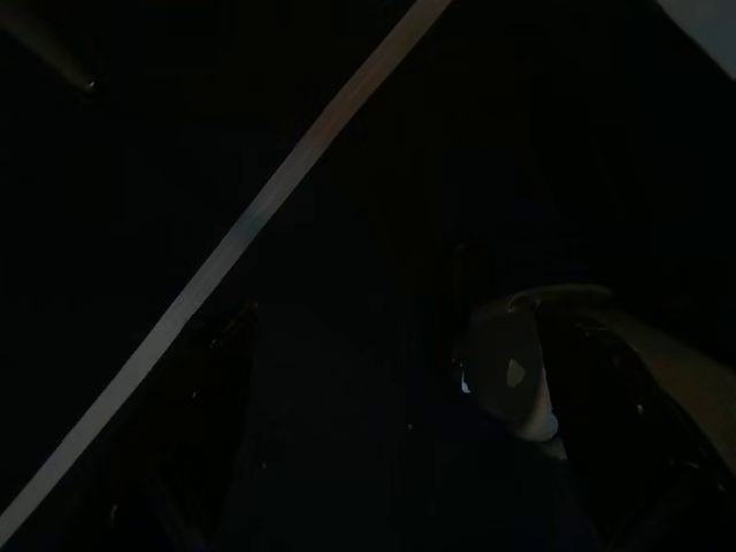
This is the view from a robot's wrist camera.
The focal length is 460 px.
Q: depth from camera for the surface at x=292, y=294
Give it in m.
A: ~0.618 m.
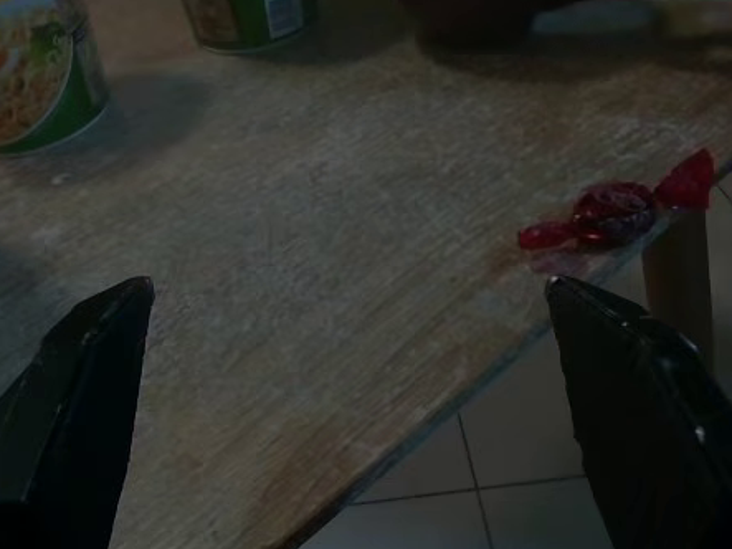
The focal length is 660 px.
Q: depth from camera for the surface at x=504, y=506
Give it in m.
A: ~0.868 m.
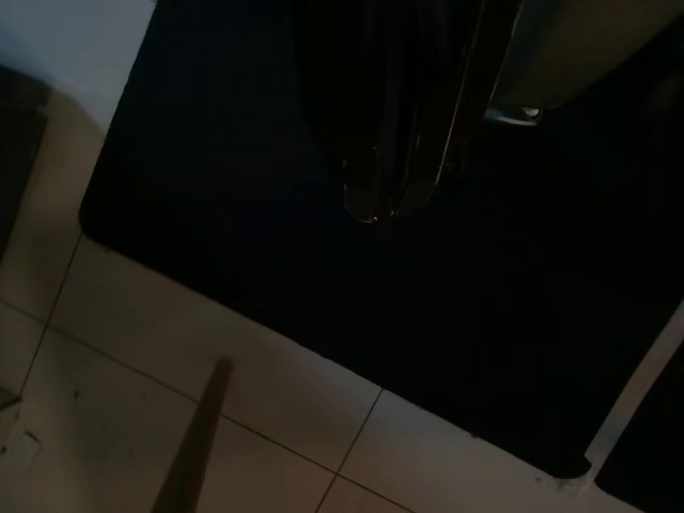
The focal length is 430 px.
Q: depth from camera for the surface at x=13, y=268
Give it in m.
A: ~0.763 m.
